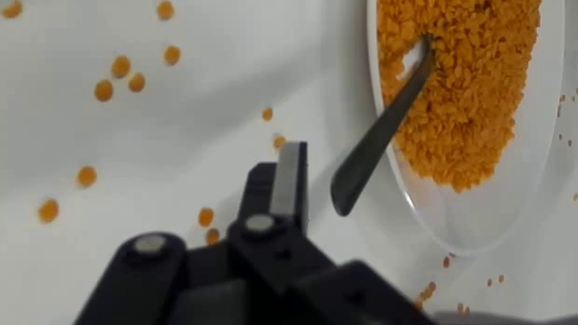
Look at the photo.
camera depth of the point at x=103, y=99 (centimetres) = 13.9
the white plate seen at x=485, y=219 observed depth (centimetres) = 27.5
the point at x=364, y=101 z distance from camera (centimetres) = 21.5
